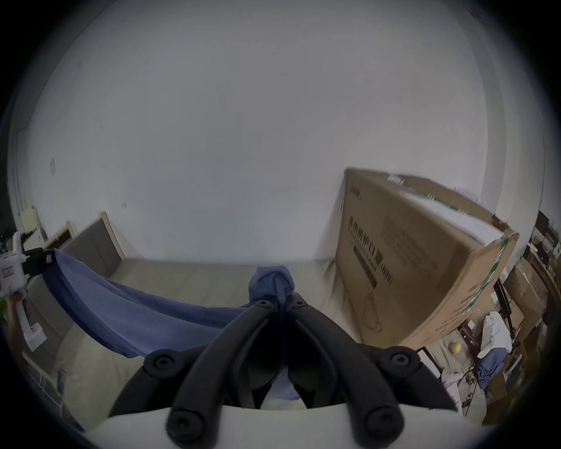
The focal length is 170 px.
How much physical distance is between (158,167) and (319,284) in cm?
98.1

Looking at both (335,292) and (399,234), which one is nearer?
(399,234)

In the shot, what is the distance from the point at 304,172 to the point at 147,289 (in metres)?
1.024

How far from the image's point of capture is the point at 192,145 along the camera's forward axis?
620 mm

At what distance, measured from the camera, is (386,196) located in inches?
15.40

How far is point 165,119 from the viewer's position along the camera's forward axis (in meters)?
0.541

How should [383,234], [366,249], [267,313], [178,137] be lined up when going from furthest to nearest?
[178,137]
[366,249]
[383,234]
[267,313]

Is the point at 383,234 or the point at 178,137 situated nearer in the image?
the point at 383,234

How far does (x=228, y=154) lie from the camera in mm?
650

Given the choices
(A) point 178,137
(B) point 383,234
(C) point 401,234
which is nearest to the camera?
(C) point 401,234

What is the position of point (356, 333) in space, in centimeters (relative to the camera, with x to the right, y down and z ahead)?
(29.0, 41.2, 50.4)

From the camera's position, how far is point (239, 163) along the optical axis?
0.671m

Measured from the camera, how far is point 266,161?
26.36 inches

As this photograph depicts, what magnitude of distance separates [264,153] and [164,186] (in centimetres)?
54.1

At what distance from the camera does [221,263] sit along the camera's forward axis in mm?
902

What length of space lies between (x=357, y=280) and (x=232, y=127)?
2.582ft

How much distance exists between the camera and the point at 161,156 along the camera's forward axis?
628 mm

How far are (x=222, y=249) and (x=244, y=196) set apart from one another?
1.123 ft

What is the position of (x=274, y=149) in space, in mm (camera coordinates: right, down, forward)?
(-23, -311, 645)

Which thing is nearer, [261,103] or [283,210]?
[261,103]

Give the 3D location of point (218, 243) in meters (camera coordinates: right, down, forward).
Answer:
(-0.338, 0.101, 0.867)

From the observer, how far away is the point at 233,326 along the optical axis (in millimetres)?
69

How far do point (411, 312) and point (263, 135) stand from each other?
75.0cm
